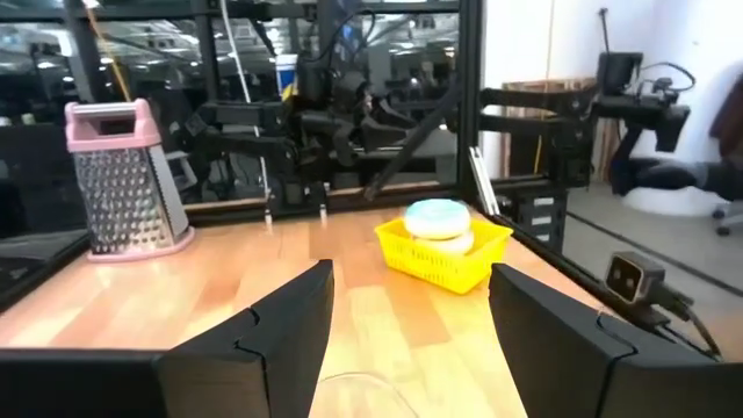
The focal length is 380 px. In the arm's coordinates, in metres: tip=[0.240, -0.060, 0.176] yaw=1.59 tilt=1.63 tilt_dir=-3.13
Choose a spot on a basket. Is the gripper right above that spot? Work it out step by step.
Basket: pixel (442, 249)
Spot straight below the gripper: below the image
Gap right in the image ≈ 0.068 m
Gap up in the image ≈ 0.328 m
Image right, in the arm's axes = (cos(yaw), sin(yaw)) = (cos(1.59), sin(1.59)) = (-0.019, 1.000)
Image up, in the arm's axes = (-sin(yaw), cos(yaw)) = (-1.000, -0.019)
Move = gap right × image right + gap up × image up = 0.068 × (-0.019, 1.000) + 0.328 × (-1.000, -0.019) = (-0.329, 0.062) m
Goal = tip + move = (0.240, -0.060) + (-0.329, 0.062) = (-0.089, 0.002) m
Length of the move = √((-0.329)² + 0.062²) = 0.335 m
Lined up (within 0.02 m)? 0.335 ≥ 0.02, so no
